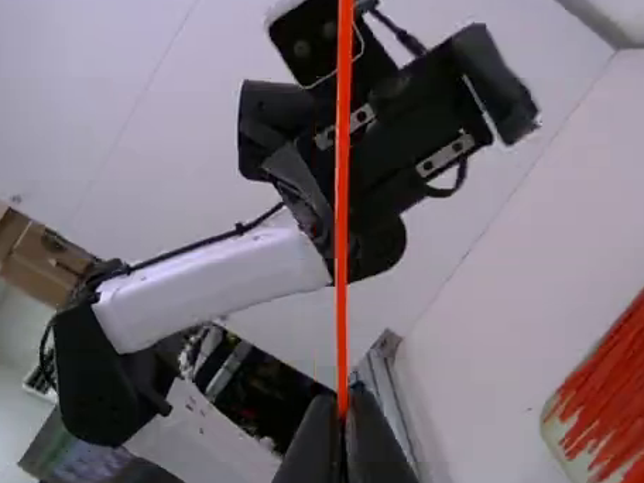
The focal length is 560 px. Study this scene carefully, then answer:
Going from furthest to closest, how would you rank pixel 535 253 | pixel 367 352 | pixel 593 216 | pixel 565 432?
pixel 367 352 > pixel 535 253 > pixel 593 216 > pixel 565 432

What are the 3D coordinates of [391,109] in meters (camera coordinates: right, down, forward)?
(0.039, -0.073, 0.302)

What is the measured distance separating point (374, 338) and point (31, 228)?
2.21 metres

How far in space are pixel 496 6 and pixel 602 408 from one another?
0.63 m

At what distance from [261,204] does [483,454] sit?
50.2cm

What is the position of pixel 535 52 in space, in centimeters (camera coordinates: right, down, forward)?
(35.1, -30.9, 88.3)

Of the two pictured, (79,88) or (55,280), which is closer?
(79,88)

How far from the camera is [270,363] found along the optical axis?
2151mm

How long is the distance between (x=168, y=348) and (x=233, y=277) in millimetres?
124

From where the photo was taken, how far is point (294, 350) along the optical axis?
1028 millimetres

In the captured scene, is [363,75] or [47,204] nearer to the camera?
[363,75]

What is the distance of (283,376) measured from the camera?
7.153ft

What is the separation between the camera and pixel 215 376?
201.3 centimetres

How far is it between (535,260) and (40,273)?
2.56 m

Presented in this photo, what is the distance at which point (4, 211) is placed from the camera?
9.025 ft

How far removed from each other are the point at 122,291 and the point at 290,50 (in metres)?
0.23

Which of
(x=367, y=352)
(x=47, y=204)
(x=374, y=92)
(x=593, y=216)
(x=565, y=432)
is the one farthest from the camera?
(x=367, y=352)

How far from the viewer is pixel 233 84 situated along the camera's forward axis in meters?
0.86

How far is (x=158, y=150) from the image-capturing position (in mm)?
891

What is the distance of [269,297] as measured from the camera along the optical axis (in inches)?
16.70

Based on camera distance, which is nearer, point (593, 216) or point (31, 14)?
point (593, 216)

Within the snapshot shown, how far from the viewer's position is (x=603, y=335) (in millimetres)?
590

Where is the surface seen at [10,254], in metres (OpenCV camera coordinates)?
(-1.511, 0.064, 2.731)
